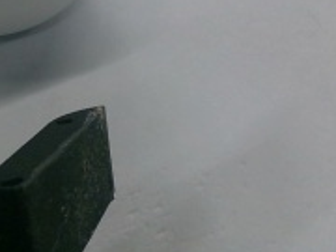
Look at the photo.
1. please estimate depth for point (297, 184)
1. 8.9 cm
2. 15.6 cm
2
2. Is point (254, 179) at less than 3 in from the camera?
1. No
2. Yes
1
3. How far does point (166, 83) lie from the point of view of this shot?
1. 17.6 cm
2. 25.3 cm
1
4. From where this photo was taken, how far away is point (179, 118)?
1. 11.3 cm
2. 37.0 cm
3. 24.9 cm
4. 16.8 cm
4
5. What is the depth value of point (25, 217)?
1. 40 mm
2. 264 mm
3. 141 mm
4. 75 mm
4
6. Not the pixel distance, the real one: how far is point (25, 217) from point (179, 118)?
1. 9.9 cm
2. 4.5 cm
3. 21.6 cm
1
